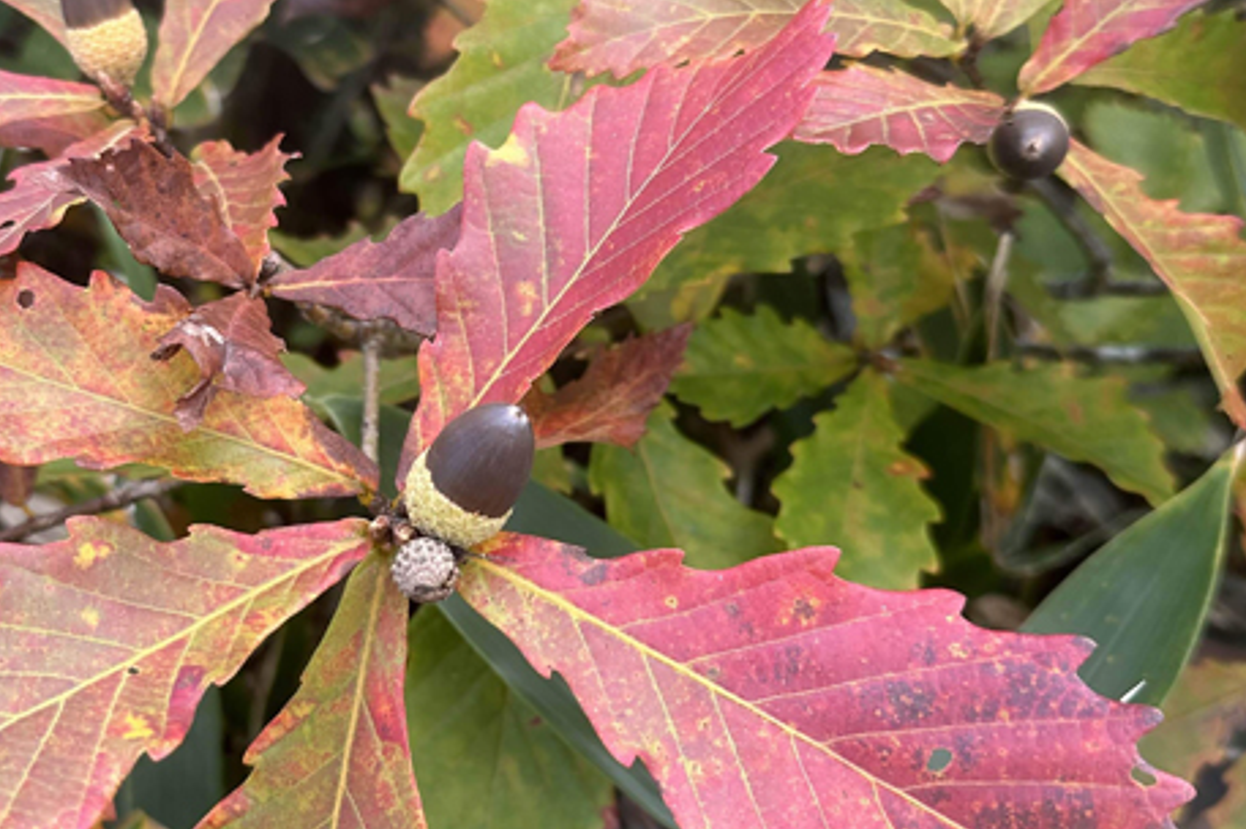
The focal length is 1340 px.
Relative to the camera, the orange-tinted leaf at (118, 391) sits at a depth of 206 mm.
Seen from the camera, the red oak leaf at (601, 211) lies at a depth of 200 mm.
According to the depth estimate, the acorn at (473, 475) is 188 mm from the camera.
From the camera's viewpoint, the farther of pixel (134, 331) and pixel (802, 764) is pixel (134, 331).
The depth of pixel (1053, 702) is 178 mm.
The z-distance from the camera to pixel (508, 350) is 202 mm.
